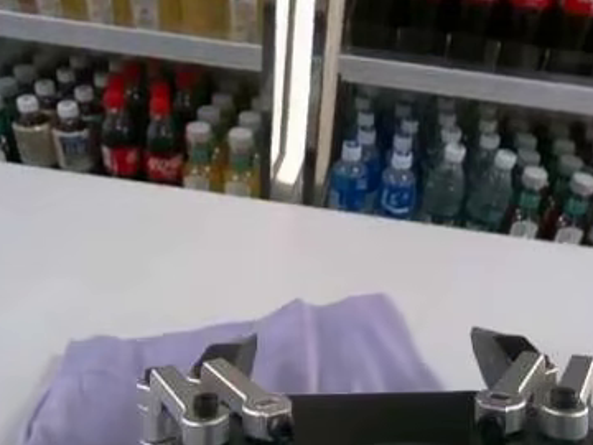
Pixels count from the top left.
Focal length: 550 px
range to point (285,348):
23.6 cm
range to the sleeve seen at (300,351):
23.5 cm
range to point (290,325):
24.7 cm
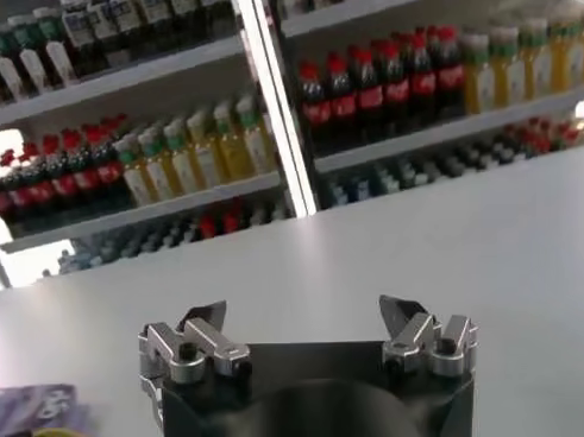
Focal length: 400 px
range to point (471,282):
35.0 cm
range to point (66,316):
50.2 cm
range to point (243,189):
111.3 cm
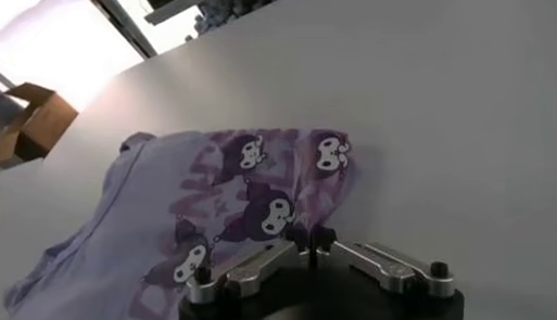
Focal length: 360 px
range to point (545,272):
15.1 cm
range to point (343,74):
31.1 cm
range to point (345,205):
22.5 cm
